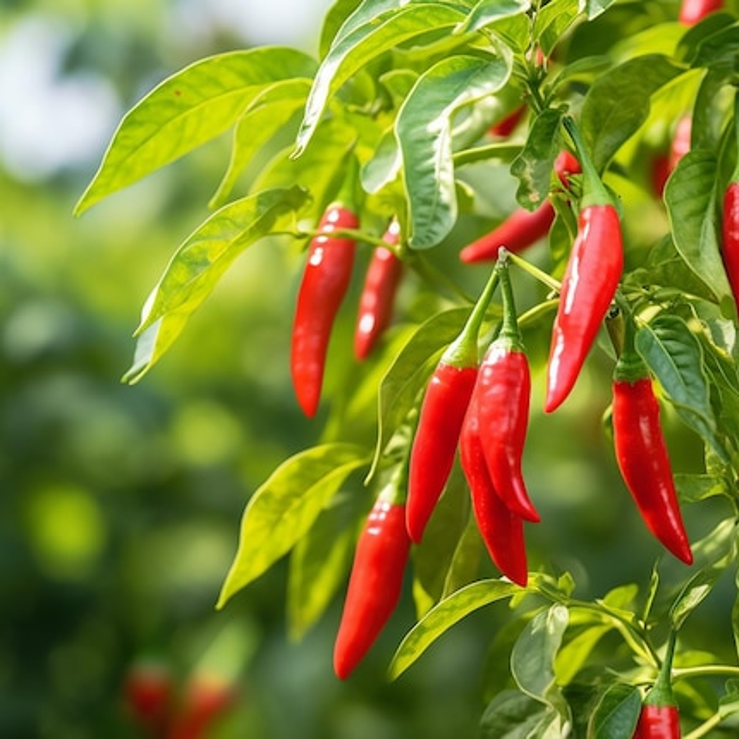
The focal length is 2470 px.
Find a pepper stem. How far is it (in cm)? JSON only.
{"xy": [471, 329], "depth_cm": 76.3}
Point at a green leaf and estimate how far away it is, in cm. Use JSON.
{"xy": [189, 114], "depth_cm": 81.7}
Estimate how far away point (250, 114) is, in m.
0.830
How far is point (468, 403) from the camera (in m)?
0.765
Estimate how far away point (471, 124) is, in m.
0.866
